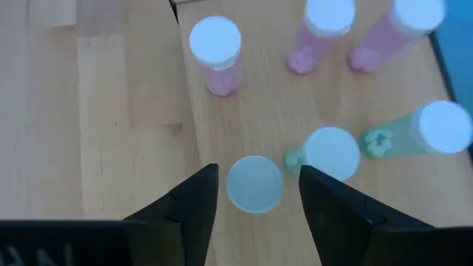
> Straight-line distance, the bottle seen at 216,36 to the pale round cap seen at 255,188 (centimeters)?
7.9 cm
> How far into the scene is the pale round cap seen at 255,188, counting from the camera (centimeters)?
Looks like 11.2 cm.
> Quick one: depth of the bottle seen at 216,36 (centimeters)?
I'd say 12.3 cm.
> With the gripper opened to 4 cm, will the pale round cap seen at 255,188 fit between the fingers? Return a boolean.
True
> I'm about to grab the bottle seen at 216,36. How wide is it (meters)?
My estimate is 0.022 m.
